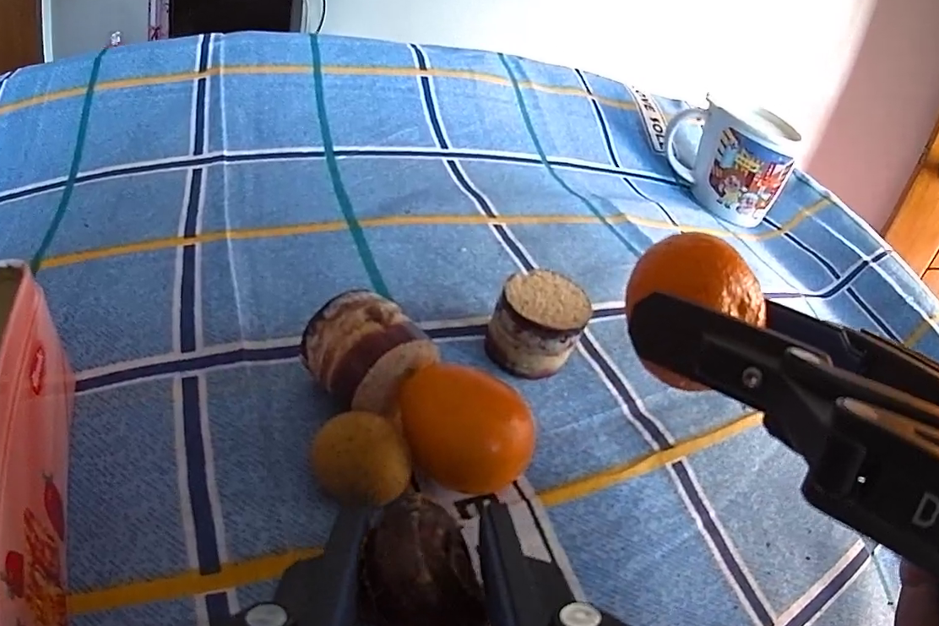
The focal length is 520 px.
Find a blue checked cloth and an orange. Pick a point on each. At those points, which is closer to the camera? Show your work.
Blue checked cloth: pixel (190, 194), depth ≈ 23.8 cm
Orange: pixel (467, 427), depth ≈ 13.5 cm
Compare the depths: 13.5 < 23.8
Answer: orange
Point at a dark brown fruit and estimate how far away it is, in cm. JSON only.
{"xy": [420, 591], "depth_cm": 10.1}
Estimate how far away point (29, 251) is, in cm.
18.9
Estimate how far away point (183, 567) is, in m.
0.118
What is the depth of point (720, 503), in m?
0.163
